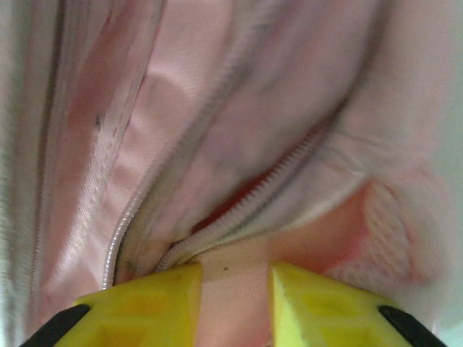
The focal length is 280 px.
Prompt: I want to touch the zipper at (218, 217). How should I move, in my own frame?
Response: left 0.5 centimeters, up 2.3 centimeters, forward 0.1 centimeters

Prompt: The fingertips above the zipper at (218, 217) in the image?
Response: no

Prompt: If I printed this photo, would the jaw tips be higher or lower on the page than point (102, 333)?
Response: higher

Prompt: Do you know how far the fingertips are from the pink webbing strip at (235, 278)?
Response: 0.2 centimeters

